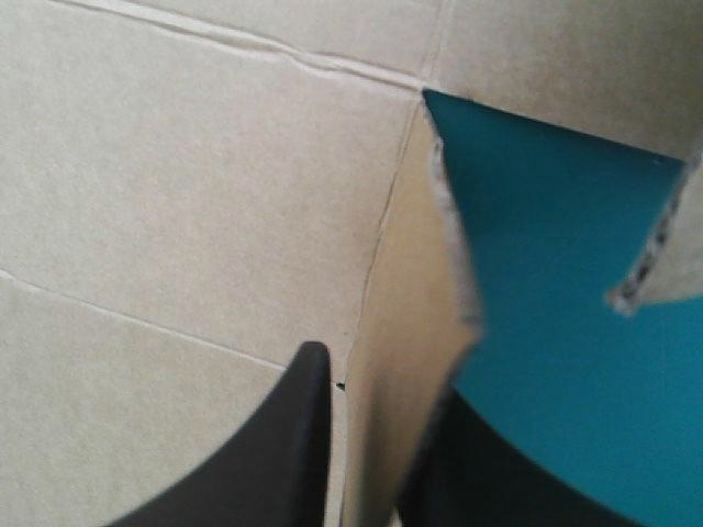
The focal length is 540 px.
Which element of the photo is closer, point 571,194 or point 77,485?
point 571,194

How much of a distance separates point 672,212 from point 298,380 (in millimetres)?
94

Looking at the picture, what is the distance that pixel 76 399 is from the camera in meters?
0.222

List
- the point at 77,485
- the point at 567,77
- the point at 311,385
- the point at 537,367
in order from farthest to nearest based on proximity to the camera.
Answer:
the point at 77,485 > the point at 537,367 > the point at 567,77 > the point at 311,385

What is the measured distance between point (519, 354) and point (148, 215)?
4.62 inches

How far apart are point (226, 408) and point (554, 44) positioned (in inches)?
6.36

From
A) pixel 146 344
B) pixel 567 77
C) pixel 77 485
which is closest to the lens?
pixel 567 77

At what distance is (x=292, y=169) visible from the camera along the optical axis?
0.485 feet

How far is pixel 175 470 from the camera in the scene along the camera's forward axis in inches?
8.96

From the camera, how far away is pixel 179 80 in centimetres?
14.3

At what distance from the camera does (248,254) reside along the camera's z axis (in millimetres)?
165

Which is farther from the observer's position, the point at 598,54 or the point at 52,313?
the point at 52,313

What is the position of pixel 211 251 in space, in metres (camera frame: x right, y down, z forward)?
(-0.043, 0.004, 0.169)

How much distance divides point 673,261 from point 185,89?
130 millimetres

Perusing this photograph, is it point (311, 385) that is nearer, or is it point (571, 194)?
point (311, 385)

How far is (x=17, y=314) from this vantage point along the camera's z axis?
0.676 ft

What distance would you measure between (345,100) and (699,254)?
0.092 metres

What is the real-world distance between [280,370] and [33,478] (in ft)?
0.532

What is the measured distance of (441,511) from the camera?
0.063m

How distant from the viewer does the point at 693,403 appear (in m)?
0.150

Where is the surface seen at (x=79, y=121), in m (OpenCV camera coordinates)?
(-0.078, -0.034, 0.157)

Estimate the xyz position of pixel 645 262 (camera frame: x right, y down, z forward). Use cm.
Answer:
(7.2, 0.6, 13.4)

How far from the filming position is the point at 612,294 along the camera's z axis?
139 millimetres
